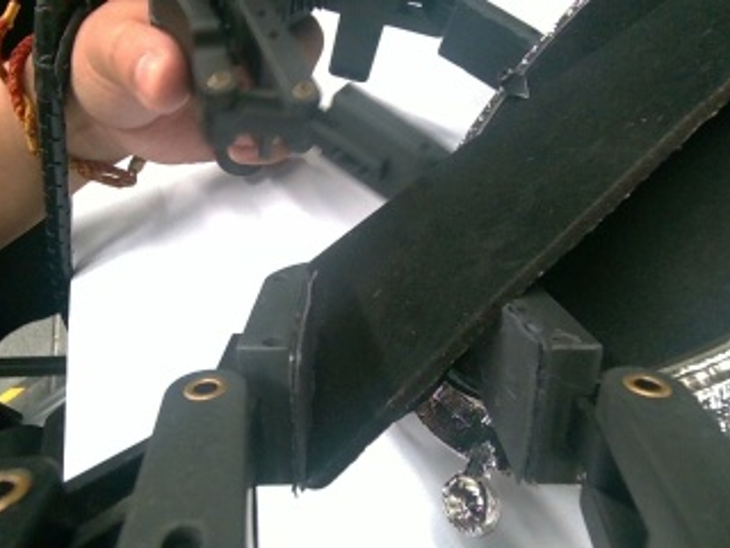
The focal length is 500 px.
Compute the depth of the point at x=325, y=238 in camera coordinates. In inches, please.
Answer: 8.0 in
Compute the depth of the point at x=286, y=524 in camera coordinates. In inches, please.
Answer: 5.1 in
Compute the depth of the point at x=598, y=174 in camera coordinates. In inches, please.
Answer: 3.5 in
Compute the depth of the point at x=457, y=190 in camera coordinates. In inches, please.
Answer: 4.3 in
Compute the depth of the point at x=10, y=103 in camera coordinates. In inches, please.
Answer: 9.1 in
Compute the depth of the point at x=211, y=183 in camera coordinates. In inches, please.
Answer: 10.7 in
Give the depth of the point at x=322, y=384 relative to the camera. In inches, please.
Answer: 3.5 in
